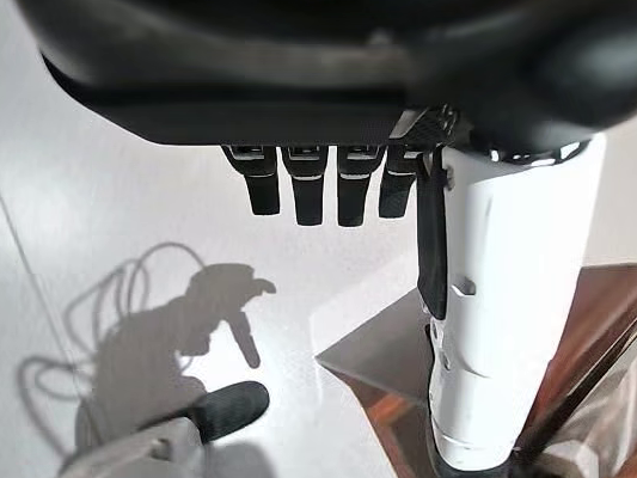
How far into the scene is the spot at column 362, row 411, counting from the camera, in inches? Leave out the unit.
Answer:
23.8
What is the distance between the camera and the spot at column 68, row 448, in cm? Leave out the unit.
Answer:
48.9
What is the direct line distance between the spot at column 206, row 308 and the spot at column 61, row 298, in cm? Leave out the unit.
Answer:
18.5
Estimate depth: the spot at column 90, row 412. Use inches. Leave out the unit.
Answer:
19.9
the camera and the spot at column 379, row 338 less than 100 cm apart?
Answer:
Yes.
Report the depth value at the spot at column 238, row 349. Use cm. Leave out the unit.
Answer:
57.4
